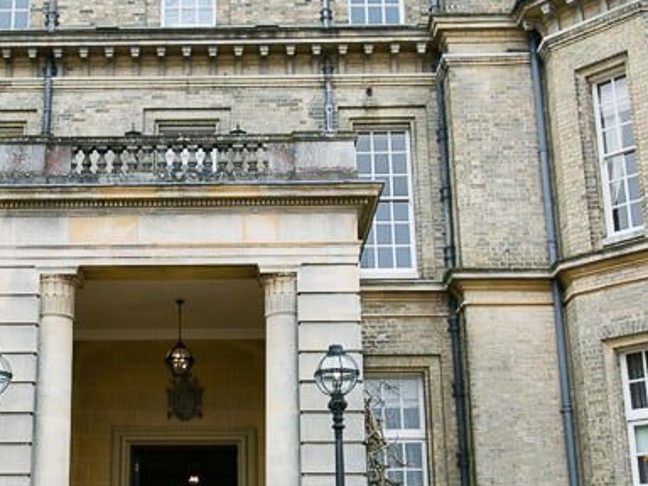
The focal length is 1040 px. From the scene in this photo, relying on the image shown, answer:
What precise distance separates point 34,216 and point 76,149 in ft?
3.89

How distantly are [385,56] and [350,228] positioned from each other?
7082 mm

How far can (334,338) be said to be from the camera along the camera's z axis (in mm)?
13602

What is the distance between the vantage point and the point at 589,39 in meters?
19.0

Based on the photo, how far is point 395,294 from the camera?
18804 mm

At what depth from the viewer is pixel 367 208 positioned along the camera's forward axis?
1448 cm

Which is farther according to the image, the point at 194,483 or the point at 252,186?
the point at 194,483

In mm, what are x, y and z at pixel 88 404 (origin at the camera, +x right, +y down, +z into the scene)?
(-4300, 2951, 18685)

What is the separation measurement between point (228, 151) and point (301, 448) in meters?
4.33

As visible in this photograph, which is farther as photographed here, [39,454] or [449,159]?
[449,159]

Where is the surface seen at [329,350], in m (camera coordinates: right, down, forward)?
(0.06, 1.29, 12.66)

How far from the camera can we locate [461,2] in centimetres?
2010

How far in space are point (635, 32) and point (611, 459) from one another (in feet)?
23.2

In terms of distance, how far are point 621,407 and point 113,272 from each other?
8.45 metres

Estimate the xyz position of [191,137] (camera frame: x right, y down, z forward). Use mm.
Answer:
(-1863, -1476, 14571)

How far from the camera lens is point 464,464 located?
18.0 metres

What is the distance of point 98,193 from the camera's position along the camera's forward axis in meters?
13.9

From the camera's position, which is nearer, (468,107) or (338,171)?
(338,171)

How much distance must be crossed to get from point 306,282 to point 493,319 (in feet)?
17.7

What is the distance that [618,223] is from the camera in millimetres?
18310

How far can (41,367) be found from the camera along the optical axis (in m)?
13.2
